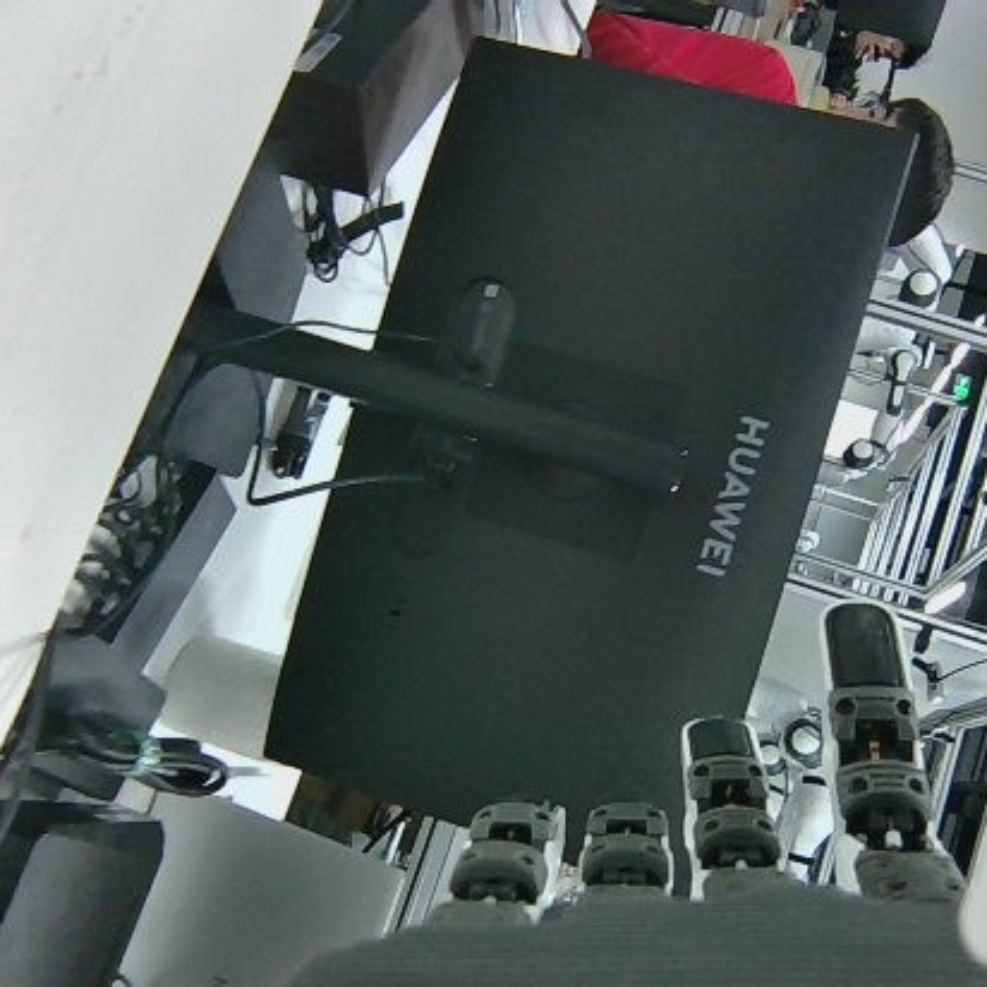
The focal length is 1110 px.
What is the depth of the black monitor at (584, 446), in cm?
75.3
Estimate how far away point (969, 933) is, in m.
0.086
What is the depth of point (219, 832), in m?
0.854
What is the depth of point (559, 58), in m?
0.774
